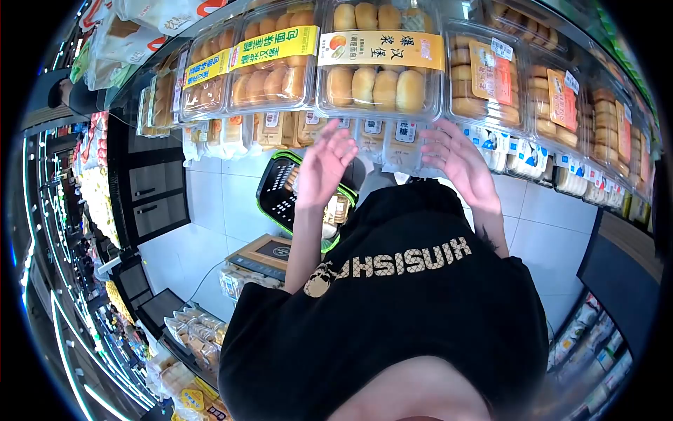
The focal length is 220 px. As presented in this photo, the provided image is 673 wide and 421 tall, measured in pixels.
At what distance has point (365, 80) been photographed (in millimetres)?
245

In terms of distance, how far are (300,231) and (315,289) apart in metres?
0.115

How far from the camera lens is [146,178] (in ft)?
4.657

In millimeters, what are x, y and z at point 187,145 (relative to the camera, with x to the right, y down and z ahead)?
(-724, -301, 791)

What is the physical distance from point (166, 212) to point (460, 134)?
2.656 m

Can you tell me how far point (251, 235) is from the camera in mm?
1924

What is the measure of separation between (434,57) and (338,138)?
198mm

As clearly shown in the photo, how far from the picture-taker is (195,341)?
2.285ft

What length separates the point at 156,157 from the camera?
1481 mm

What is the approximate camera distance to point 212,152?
85.6 centimetres

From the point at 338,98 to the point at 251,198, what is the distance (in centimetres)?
168.3

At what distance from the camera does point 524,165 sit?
0.471m

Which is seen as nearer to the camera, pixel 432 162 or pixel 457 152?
pixel 457 152

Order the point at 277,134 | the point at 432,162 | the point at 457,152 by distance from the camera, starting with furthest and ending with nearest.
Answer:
the point at 277,134 > the point at 432,162 > the point at 457,152

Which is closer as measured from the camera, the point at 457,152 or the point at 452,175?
the point at 457,152

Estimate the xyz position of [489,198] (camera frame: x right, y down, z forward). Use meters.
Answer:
(0.205, -0.016, 0.250)

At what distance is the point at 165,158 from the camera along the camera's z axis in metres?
1.580

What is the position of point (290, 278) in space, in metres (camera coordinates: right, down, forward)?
(-0.097, 0.130, 0.391)

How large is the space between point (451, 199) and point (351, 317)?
1.098ft

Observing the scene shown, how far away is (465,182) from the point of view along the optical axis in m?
0.278

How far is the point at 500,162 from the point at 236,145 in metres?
0.883

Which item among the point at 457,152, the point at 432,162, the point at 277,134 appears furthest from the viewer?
the point at 277,134
